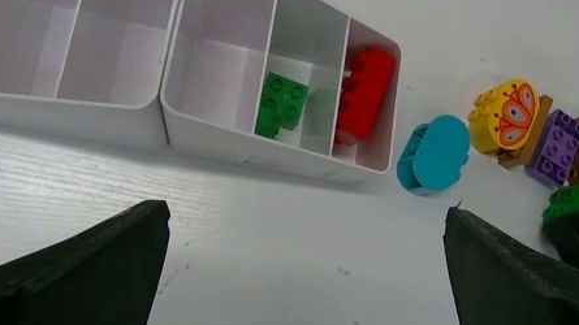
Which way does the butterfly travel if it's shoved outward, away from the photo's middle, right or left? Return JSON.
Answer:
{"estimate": "right"}
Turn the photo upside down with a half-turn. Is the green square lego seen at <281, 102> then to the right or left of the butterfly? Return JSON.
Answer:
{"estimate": "right"}
